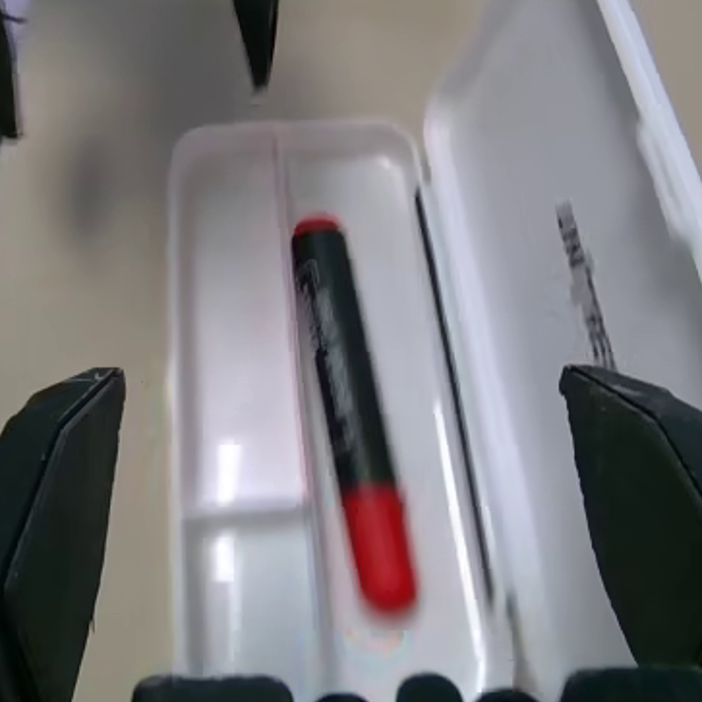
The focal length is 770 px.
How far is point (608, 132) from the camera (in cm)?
18.3
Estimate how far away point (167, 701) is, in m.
0.061
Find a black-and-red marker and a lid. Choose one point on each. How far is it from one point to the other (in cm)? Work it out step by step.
Black-and-red marker: pixel (370, 497), depth ≈ 20.7 cm
Lid: pixel (577, 240), depth ≈ 19.2 cm
Difference in the image plane ≈ 8.5 cm
Depth difference = 20.7 - 19.2 = 1.5 cm
Total distance = √(difference in the image plane² + depth difference²) = √(8.5² + 1.5²) = 8.6 cm
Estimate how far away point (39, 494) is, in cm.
8.6
